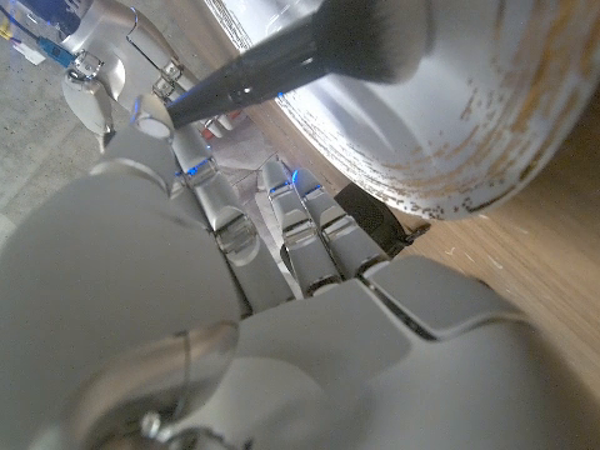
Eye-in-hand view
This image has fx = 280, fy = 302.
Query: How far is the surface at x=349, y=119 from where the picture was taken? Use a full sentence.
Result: The surface at x=349, y=119 lies at roughly 6.4 inches from the camera.
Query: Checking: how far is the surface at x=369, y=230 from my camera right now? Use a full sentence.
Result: The range from the camera to the surface at x=369, y=230 is 9.9 inches.
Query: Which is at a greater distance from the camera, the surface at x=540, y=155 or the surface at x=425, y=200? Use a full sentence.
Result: From the camera's viewpoint, the farther of the surface at x=540, y=155 and the surface at x=425, y=200 is the surface at x=425, y=200.
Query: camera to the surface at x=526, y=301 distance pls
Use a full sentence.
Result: The camera depth at the surface at x=526, y=301 is 6.2 inches.
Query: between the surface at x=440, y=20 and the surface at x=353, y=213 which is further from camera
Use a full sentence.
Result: Between the surface at x=440, y=20 and the surface at x=353, y=213, the more distant from the lens is the surface at x=353, y=213.
